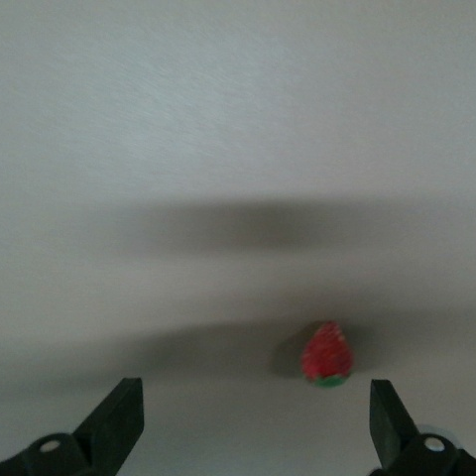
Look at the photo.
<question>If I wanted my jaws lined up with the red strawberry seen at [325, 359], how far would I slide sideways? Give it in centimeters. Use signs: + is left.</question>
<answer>-3.6</answer>
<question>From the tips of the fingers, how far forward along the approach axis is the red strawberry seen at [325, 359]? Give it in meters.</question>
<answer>0.059</answer>
